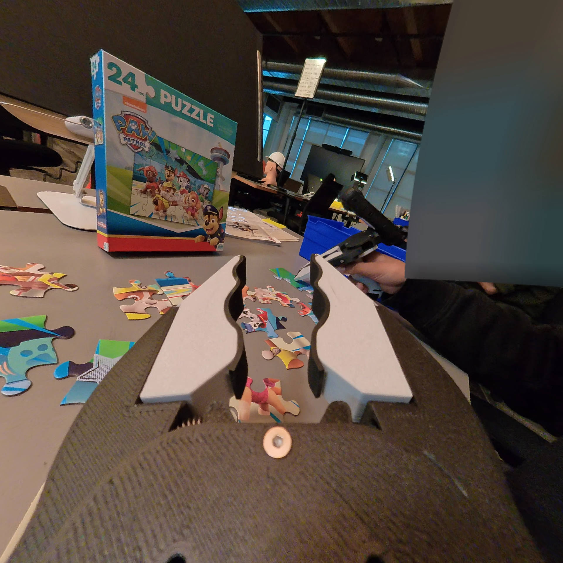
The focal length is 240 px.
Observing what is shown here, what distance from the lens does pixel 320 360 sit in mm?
72

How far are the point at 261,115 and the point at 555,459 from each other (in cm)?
66.7

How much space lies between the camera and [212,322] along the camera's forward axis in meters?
0.086

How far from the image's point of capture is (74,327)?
19.7cm

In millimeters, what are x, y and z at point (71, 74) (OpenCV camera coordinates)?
(-243, -239, 273)

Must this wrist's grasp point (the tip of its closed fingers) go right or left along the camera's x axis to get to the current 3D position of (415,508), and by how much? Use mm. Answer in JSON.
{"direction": "right", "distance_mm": 24}

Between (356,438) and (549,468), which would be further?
(549,468)

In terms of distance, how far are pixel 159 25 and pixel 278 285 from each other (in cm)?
41.5

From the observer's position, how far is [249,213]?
0.876m

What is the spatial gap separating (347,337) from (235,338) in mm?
38

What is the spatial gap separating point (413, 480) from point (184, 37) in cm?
55.5

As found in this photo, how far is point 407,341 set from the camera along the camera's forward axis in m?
0.079

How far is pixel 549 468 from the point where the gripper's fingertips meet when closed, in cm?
30.0

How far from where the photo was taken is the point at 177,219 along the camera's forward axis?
0.353 m

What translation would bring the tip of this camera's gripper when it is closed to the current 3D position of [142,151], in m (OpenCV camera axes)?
(-0.173, -0.148, 0.141)

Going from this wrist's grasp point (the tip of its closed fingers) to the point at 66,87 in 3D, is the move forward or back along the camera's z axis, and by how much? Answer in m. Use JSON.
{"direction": "forward", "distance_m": 0.119}

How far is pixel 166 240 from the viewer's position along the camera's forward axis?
351 millimetres

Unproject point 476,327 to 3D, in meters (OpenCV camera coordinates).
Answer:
(0.290, 0.069, 0.352)

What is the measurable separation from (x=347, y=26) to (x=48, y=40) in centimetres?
520.9

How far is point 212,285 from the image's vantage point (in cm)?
10.6

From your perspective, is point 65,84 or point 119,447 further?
point 65,84

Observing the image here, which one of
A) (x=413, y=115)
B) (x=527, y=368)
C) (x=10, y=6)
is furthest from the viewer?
(x=413, y=115)

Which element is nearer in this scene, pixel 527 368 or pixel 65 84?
pixel 65 84

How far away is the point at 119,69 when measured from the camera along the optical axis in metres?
0.255

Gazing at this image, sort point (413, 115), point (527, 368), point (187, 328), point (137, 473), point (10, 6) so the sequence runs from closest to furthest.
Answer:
1. point (137, 473)
2. point (187, 328)
3. point (10, 6)
4. point (527, 368)
5. point (413, 115)

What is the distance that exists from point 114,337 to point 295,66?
21.285 ft

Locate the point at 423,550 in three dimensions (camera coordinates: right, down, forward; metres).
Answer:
(0.023, 0.043, 0.038)
